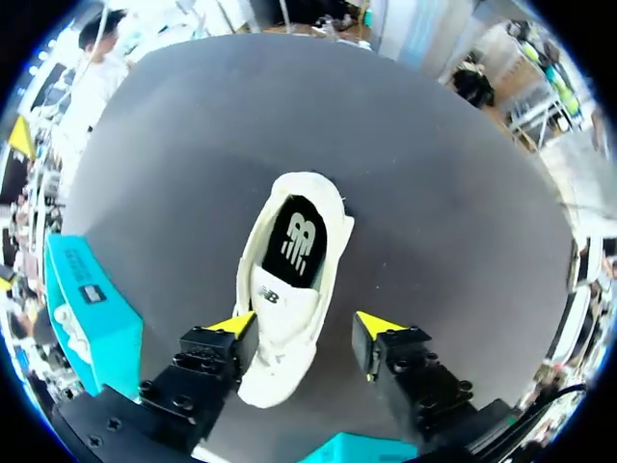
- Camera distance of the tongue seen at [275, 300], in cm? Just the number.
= 14.7
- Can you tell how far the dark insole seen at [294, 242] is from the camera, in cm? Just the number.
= 20.6
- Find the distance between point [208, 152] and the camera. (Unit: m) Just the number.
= 0.266
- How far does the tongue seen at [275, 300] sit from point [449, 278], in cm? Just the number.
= 23.6
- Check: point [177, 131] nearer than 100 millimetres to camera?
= no
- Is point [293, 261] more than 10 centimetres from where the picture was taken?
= yes
